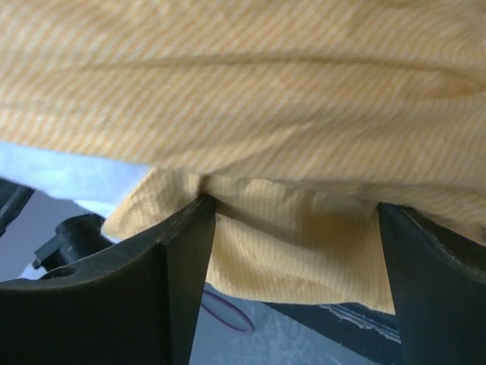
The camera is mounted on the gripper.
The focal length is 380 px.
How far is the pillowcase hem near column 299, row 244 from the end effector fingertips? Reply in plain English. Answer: The gap between the jaw tips and the pillowcase hem near column 299, row 244 is about 18 millimetres.
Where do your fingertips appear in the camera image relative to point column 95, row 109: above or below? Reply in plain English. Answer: The fingertips appear below point column 95, row 109 in the camera image.
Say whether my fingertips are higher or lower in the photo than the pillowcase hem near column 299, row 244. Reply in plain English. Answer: In the photo, the fingertips appear higher than the pillowcase hem near column 299, row 244.
